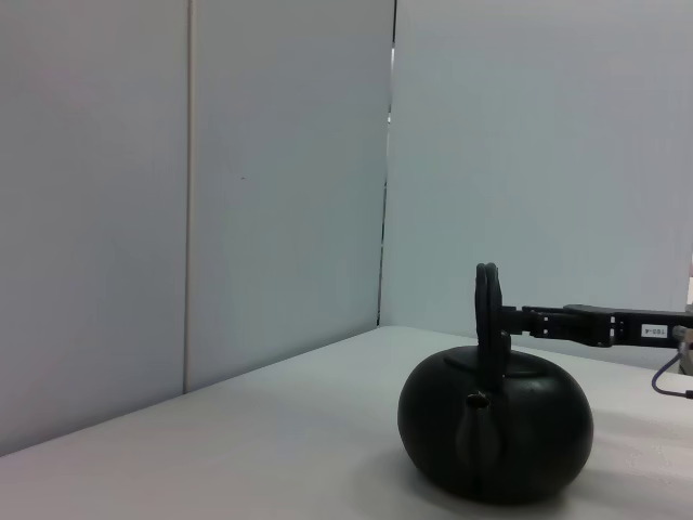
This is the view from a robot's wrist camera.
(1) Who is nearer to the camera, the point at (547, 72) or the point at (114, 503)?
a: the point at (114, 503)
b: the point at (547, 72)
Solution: a
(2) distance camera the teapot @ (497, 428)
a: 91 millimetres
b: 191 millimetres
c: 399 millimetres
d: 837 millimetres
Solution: c
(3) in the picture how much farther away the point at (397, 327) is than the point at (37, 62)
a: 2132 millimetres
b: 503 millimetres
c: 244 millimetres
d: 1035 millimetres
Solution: b
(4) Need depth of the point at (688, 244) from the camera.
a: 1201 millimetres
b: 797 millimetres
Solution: b
